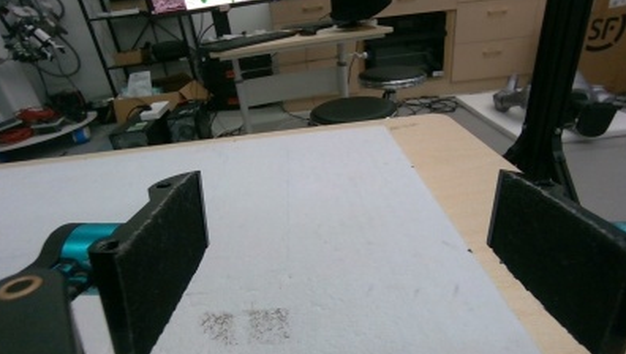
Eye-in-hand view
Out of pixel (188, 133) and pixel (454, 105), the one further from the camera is pixel (454, 105).
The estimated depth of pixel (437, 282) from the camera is 0.21 m.
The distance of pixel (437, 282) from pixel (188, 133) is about 1.77 m.
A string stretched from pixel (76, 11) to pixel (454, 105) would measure 3.23 m.
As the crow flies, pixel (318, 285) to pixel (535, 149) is 1.16 m.
